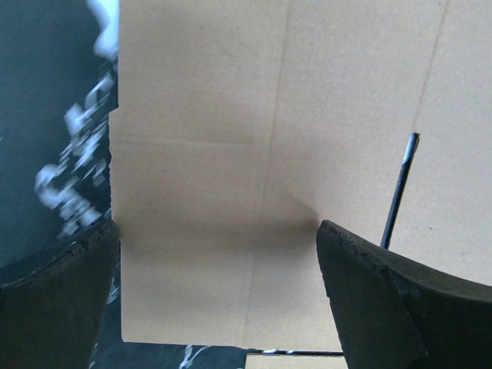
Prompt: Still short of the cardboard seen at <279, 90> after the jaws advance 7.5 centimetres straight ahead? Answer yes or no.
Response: no

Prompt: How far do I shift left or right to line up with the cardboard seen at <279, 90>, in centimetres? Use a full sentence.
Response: The lateral offset of the cardboard seen at <279, 90> from the gripper fingertips is 2.5 centimetres to the right.

